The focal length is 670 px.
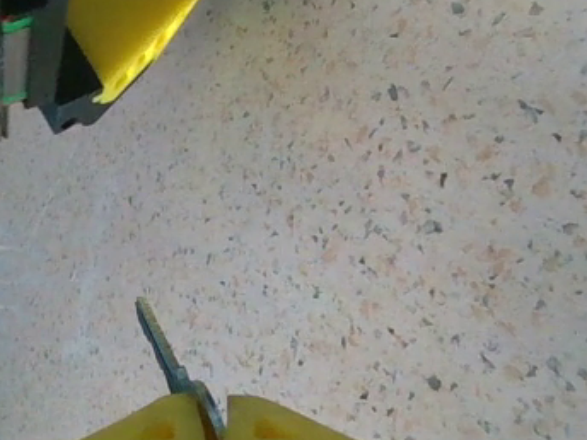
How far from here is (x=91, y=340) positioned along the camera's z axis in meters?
0.32

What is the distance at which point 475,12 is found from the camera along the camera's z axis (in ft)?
0.54

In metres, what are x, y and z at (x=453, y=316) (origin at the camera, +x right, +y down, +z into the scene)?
(0.036, 0.022, 0.162)

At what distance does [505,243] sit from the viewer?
15.3 cm

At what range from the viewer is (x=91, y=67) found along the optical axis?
201 mm

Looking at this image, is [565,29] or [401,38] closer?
[565,29]

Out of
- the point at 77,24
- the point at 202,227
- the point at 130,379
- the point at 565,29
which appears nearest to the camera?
the point at 565,29

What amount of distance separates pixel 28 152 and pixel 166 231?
20.5cm

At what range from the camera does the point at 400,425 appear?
6.73 inches

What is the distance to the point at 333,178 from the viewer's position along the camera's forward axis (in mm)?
196

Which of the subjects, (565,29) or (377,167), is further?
(377,167)

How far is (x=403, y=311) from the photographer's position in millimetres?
173

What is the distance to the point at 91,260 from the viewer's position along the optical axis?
1.069 ft

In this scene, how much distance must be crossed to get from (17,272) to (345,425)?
301mm

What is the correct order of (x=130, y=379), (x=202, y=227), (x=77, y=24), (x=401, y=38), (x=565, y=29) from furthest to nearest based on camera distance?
(x=130, y=379) > (x=202, y=227) > (x=77, y=24) > (x=401, y=38) > (x=565, y=29)

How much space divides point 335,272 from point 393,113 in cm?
4.7

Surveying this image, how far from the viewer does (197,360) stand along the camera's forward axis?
243 mm

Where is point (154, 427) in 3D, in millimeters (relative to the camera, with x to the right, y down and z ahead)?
(-17, 25, 81)

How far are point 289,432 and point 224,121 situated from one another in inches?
6.91

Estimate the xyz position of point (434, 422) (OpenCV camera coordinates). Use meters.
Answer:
(0.032, 0.047, 0.163)

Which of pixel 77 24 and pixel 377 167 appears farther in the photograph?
pixel 77 24

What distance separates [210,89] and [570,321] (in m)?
0.16
